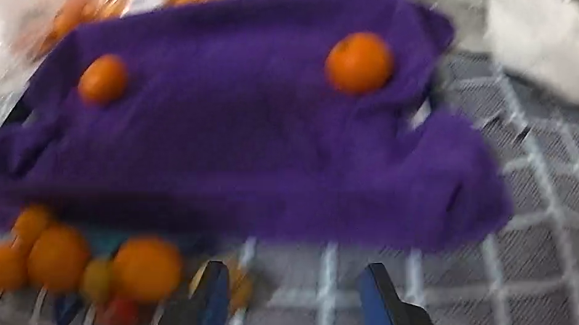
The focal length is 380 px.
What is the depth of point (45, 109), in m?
0.276
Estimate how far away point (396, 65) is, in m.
0.246
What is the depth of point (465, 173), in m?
0.166
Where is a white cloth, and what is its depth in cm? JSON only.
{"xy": [554, 31], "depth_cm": 20.4}
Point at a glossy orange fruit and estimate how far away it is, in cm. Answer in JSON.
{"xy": [359, 64], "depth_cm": 23.3}
